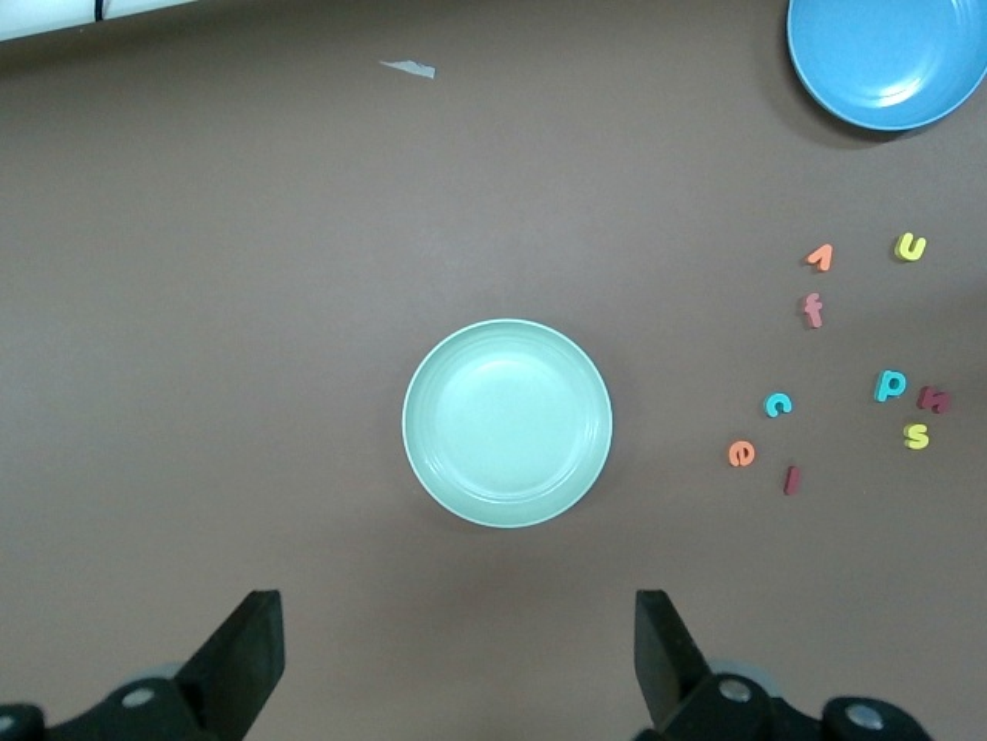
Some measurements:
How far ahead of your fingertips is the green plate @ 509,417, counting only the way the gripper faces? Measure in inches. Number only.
16.4
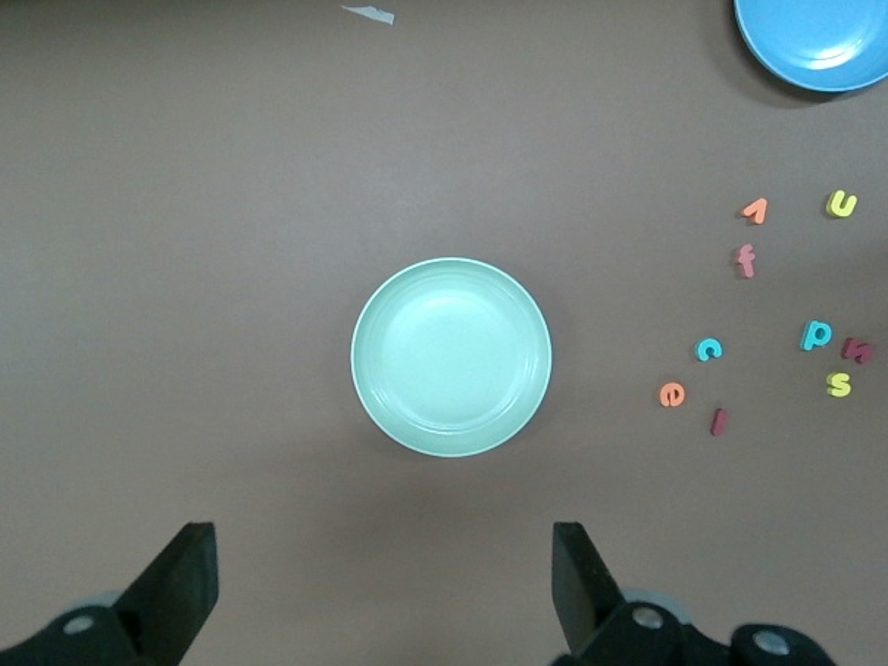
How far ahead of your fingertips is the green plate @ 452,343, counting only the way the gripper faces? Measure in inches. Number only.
16.4
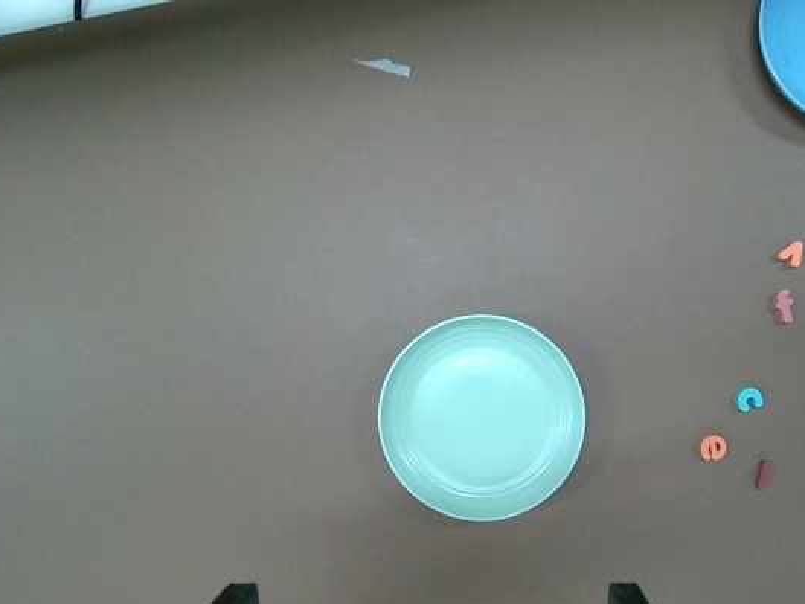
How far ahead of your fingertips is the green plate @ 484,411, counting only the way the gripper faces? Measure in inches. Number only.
16.4
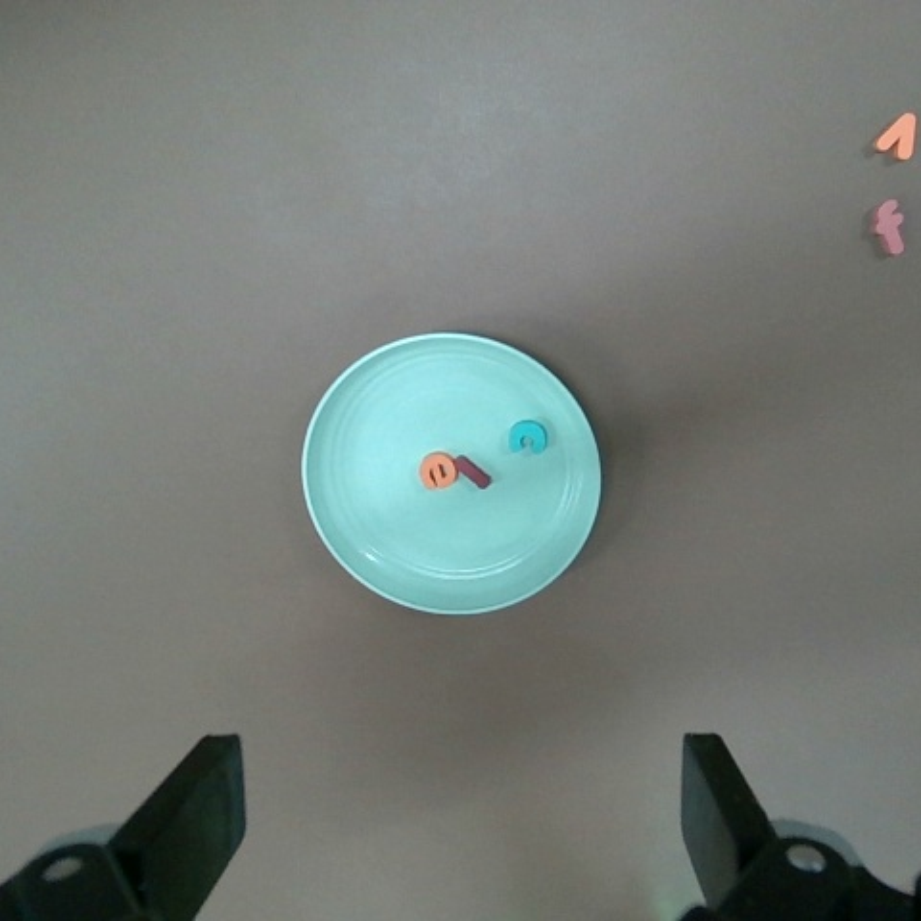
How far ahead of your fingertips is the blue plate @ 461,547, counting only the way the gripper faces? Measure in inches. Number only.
14.2
